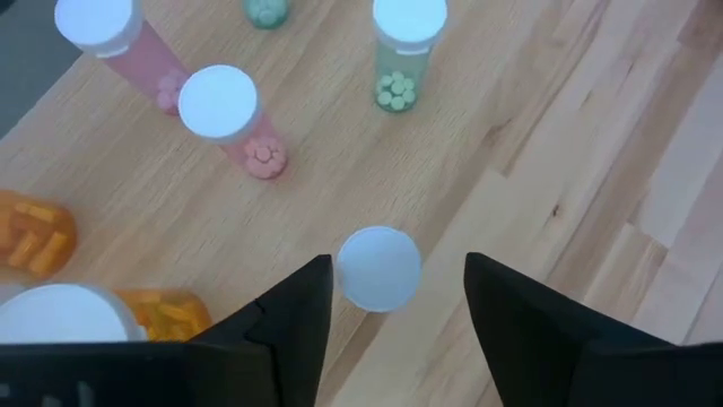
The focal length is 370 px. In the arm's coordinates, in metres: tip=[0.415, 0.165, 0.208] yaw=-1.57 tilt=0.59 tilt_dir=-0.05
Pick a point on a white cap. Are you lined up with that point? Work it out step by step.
White cap: pixel (377, 258)
Spot straight below the gripper: (398, 270)
Gap right in the image ≈ -0.007 m
Gap up in the image ≈ 0.004 m
Image right, in the arm's axes = (cos(yaw), sin(yaw)) = (cos(-1.57), sin(-1.57)) = (0.001, -1.000)
Image up, in the arm's axes = (-sin(yaw), cos(yaw)) = (1.000, 0.001)
Move = gap right × image right + gap up × image up = -0.007 × (0.001, -1.000) + 0.004 × (1.000, 0.001) = (0.004, 0.007) m
Target = tip + move = (0.415, 0.165) + (0.004, 0.007) = (0.419, 0.172) m
Distance to move = √(0.004² + 0.007²) = 0.008 m
Lined up (within 0.02 m)? 0.008 < 0.02, so yes
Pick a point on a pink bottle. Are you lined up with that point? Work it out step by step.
Pink bottle: pixel (104, 26)
Spot straight below the gripper: (398, 270)
Gap right in the image ≈ -0.099 m
Gap up in the image ≈ 0.081 m
Image right, in the arm's axes = (cos(yaw), sin(yaw)) = (cos(-1.57), sin(-1.57)) = (0.001, -1.000)
Image up, in the arm's axes = (-sin(yaw), cos(yaw)) = (1.000, 0.001)
Move = gap right × image right + gap up × image up = -0.099 × (0.001, -1.000) + 0.081 × (1.000, 0.001) = (0.081, 0.099) m
Target = tip + move = (0.415, 0.165) + (0.081, 0.099) = (0.496, 0.264) m
Distance to move = √(0.081² + 0.099²) = 0.128 m
Lined up (within 0.02 m)? 0.128 ≥ 0.02, so no
